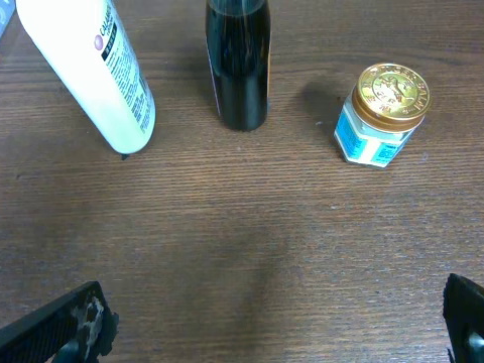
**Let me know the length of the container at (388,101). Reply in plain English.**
About 0.061 m.

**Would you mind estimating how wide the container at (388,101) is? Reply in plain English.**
Looks like 0.038 m.

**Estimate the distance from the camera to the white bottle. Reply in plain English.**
0.129 m or so.

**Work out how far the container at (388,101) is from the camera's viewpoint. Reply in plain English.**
0.163 m from the camera.

